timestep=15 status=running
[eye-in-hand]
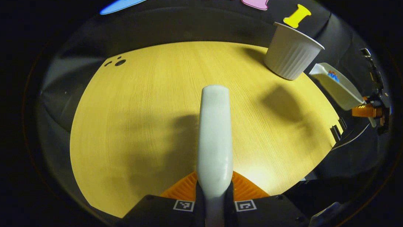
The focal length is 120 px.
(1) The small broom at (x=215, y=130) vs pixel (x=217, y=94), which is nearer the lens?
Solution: the small broom at (x=215, y=130)
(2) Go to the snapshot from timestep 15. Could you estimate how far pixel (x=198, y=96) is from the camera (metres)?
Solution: ~0.282 metres
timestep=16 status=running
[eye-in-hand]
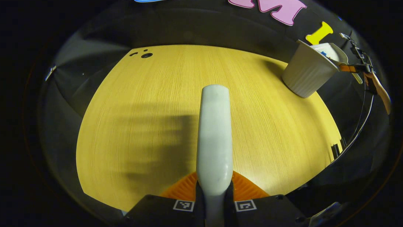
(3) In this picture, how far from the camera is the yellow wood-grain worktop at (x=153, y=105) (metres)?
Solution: ~0.286 metres
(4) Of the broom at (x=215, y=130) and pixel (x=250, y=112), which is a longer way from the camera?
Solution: pixel (x=250, y=112)
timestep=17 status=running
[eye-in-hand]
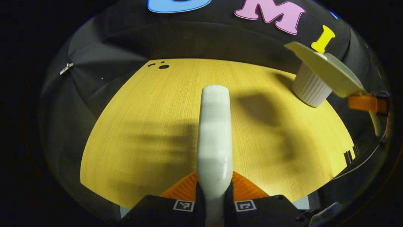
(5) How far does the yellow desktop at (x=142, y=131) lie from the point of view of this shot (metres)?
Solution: ~0.265 metres
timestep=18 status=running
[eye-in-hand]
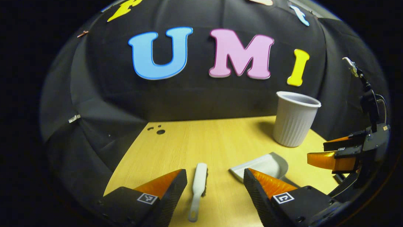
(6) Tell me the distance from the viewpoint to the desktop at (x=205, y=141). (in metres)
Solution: ~0.580 metres
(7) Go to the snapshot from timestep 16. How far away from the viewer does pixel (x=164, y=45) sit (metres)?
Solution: ~0.503 metres
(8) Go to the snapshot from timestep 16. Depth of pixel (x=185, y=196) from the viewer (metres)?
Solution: ~0.075 metres
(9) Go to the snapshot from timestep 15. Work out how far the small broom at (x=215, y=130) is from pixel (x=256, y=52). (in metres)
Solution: ~0.553 metres
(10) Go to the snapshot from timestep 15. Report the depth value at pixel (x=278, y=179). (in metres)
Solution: ~0.176 metres
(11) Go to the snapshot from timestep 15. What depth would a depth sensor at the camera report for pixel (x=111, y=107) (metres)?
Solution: ~0.265 metres
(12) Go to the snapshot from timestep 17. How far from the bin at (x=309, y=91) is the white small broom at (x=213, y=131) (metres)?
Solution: ~0.477 metres
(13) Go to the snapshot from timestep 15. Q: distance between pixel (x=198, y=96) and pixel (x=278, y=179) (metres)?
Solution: ~0.290 metres
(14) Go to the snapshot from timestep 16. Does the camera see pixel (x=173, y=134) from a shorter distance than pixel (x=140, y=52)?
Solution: yes
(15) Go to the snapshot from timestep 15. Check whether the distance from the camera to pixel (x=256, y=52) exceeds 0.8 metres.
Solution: no
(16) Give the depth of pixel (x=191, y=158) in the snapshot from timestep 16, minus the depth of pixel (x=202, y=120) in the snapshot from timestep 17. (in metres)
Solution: 0.091 metres
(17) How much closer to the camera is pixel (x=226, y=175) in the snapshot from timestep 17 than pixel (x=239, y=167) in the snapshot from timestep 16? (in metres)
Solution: 0.120 metres
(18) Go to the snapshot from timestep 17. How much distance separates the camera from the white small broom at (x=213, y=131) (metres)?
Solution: ~0.120 metres
